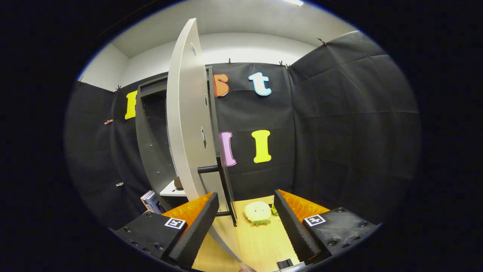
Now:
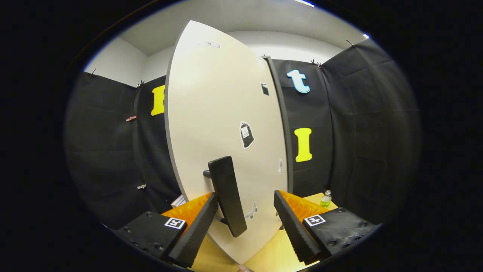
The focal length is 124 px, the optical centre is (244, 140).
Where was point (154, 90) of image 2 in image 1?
[127, 95]
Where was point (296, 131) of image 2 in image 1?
[253, 133]
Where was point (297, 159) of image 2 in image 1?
[255, 160]
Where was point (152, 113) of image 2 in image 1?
[126, 117]
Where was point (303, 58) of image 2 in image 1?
[272, 60]
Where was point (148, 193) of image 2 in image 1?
[125, 190]
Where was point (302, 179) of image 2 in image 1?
[260, 180]
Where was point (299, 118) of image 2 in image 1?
[258, 120]
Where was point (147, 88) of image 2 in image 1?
[123, 93]
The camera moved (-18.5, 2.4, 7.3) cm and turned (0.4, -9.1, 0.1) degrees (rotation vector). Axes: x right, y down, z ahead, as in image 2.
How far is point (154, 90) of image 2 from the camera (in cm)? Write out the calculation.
In image 1: (127, 95)
Lens distortion: too large to triangulate
Depth by eye ~ 84.0 cm
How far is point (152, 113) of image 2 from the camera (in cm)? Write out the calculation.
In image 1: (126, 117)
Lens distortion: too large to triangulate
Depth by eye ~ 84.3 cm
